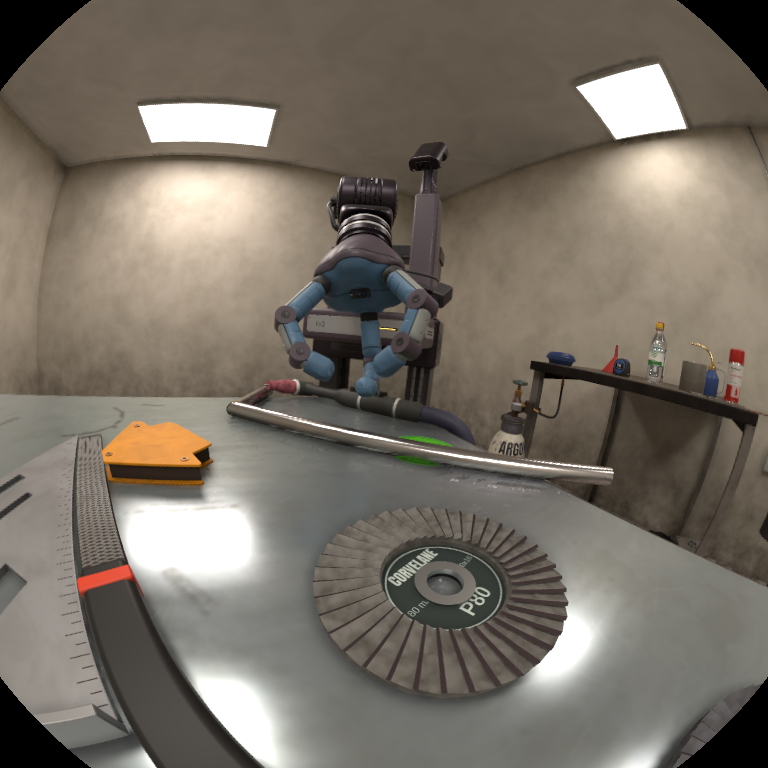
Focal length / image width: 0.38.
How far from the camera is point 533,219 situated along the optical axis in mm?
2048

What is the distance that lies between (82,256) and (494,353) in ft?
14.138

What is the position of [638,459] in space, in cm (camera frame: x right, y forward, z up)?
(167.3, 135.2, -49.6)

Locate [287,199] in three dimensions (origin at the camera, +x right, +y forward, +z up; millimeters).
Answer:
(-1008, 2506, 1928)

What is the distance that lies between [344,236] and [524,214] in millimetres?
2671

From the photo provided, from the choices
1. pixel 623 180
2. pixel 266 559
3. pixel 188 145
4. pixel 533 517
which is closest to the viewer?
pixel 266 559

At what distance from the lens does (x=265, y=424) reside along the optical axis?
10.58 inches

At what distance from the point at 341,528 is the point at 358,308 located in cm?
20.5

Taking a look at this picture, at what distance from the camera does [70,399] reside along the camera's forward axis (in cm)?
22.5

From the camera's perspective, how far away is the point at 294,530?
0.425 feet

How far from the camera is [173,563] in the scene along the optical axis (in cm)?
8.5

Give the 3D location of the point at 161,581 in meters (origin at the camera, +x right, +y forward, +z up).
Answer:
(-0.089, 0.073, -0.079)

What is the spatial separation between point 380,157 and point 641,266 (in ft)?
8.210

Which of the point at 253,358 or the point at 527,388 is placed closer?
the point at 527,388

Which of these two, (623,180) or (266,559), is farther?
(623,180)

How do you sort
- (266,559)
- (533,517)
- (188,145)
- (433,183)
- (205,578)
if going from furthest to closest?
(188,145) > (433,183) > (533,517) > (266,559) > (205,578)

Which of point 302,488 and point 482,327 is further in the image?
point 482,327

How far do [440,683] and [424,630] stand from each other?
21mm

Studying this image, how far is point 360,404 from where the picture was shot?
1.171 feet

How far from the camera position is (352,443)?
0.242 metres

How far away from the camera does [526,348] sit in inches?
88.55

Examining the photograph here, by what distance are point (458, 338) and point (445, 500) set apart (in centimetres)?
300.1

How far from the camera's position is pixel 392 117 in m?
1.643
